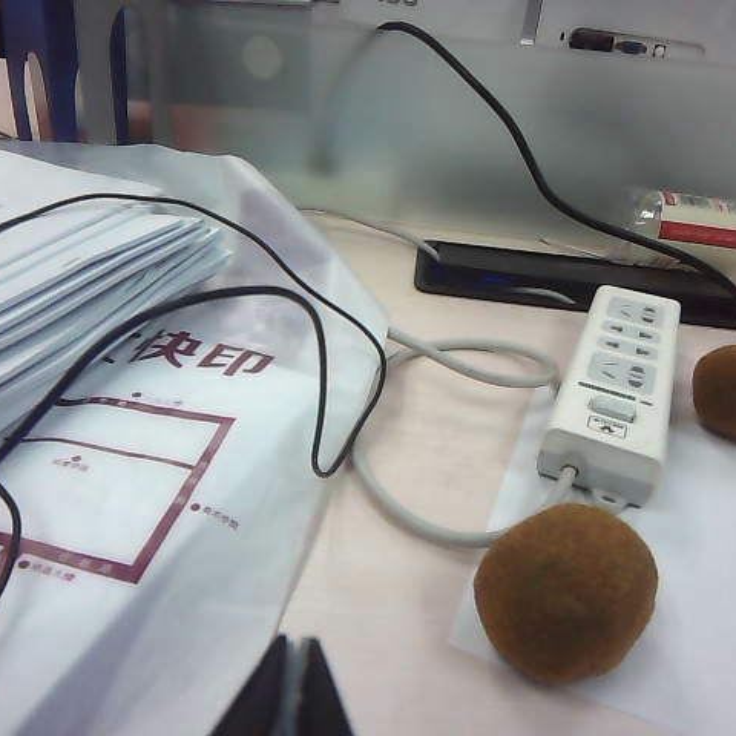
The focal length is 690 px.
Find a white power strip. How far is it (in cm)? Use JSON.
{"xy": [607, 425], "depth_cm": 34.3}
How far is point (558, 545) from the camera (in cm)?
25.1
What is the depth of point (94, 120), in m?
0.509
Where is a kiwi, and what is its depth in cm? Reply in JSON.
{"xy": [568, 583], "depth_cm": 24.0}
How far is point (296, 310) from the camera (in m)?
0.413
